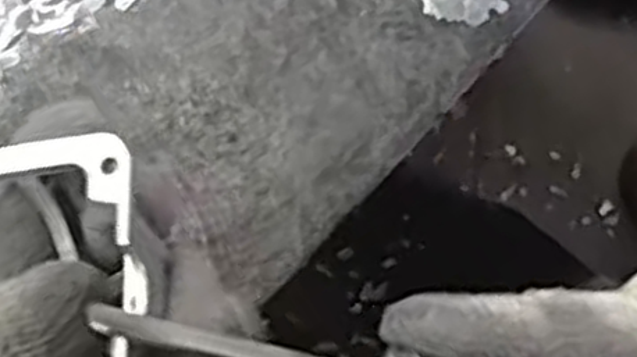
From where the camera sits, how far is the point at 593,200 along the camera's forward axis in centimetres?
123.1

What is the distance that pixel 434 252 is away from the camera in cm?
66.8

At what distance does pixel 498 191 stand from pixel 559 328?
92.5 centimetres

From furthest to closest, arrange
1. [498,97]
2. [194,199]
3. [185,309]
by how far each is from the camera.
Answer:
[498,97]
[194,199]
[185,309]

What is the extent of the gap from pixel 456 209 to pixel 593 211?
0.57 meters

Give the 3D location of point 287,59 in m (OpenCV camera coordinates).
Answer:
(-0.013, -0.047, 0.405)

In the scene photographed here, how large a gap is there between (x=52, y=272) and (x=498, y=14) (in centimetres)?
21.5

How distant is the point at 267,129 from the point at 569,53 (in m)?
0.92

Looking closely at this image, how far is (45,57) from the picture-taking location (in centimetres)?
40.3

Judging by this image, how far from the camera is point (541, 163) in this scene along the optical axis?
48.49 inches

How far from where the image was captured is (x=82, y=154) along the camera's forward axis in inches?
10.72

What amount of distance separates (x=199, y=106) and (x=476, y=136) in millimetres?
846

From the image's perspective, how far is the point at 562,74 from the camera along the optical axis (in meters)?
1.25

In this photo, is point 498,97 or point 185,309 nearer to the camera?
point 185,309

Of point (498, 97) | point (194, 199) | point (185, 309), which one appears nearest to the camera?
point (185, 309)

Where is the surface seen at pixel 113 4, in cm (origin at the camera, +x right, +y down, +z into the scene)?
(-8.2, -7.0, 40.6)

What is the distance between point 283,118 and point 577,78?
91.6cm

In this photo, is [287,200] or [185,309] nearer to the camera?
[185,309]

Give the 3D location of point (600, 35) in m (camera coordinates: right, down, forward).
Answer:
(0.340, -0.174, 1.257)

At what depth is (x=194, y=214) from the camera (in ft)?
1.29

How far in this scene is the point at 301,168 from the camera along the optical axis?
39.8 cm

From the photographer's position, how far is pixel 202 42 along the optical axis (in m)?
0.41

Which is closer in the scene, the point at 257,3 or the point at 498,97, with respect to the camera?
the point at 257,3
